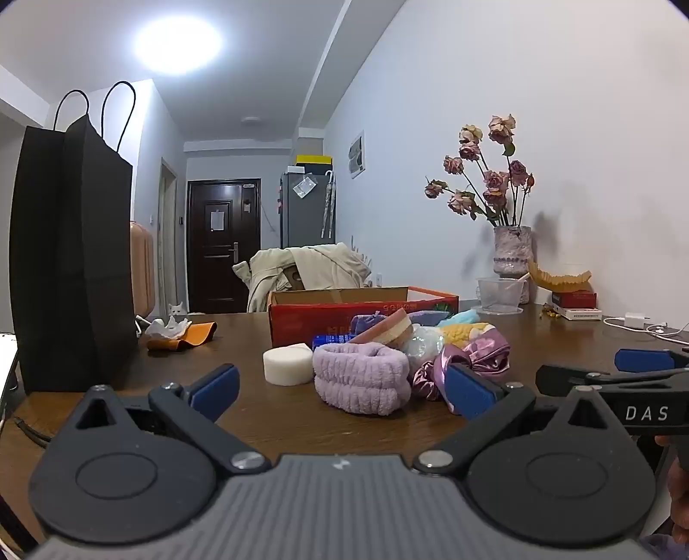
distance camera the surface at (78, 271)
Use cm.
25.9 centimeters

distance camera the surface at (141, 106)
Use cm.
223.9 centimeters

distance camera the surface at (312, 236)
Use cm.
330.2 centimeters

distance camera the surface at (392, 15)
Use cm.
158.9 centimeters

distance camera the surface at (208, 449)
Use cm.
6.1 centimeters

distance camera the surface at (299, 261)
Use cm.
138.3 centimeters

